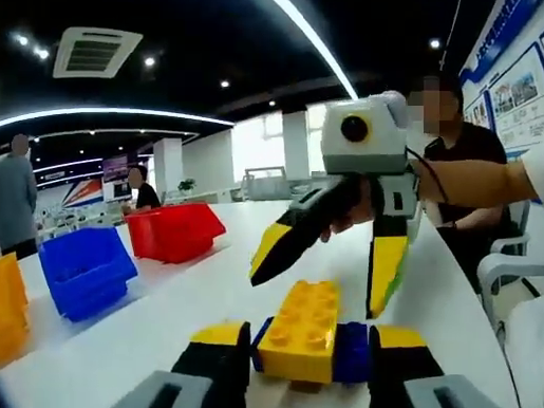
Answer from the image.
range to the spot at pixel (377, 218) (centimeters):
14.2
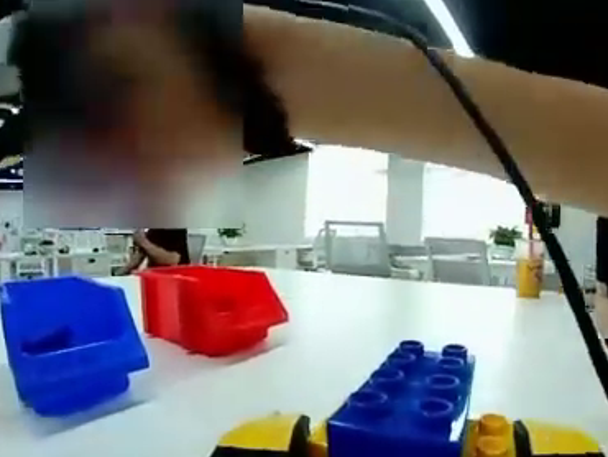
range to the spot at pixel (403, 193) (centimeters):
442.1
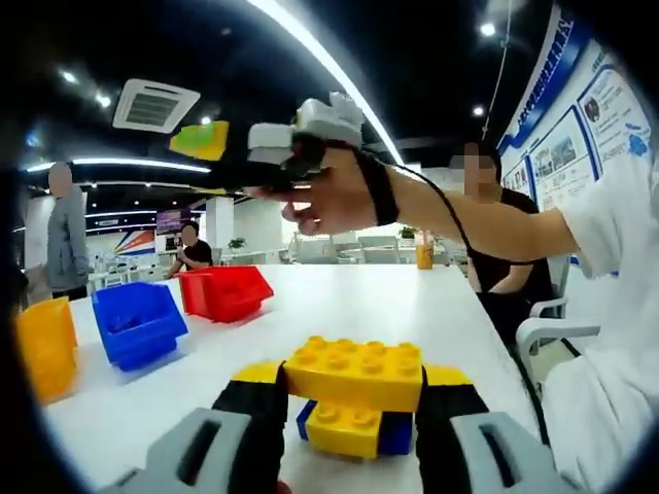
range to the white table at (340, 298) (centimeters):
43.2
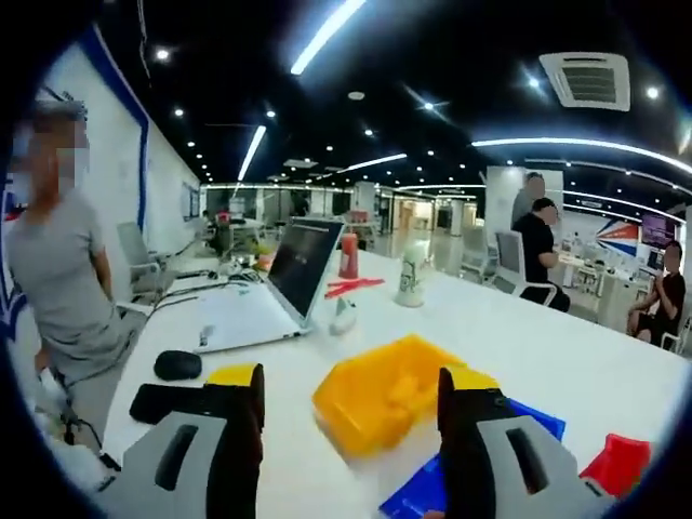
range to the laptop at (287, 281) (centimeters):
59.3
